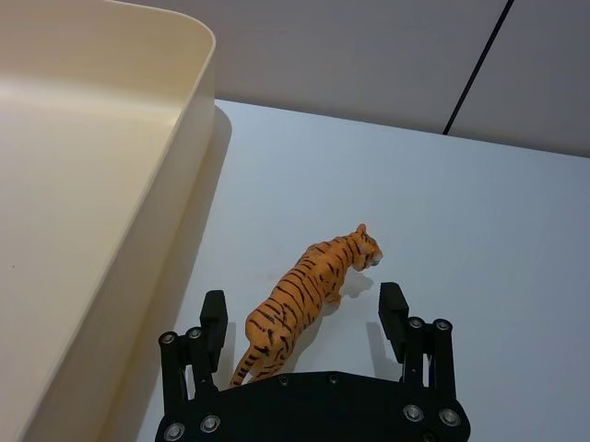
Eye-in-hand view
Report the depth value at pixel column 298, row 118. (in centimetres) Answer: 34.3 centimetres
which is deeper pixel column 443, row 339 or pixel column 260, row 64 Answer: Pixel column 260, row 64
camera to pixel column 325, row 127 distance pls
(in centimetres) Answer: 33.8 centimetres
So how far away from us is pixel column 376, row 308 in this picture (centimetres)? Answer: 22.5 centimetres
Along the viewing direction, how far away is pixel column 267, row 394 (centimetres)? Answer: 10.9 centimetres
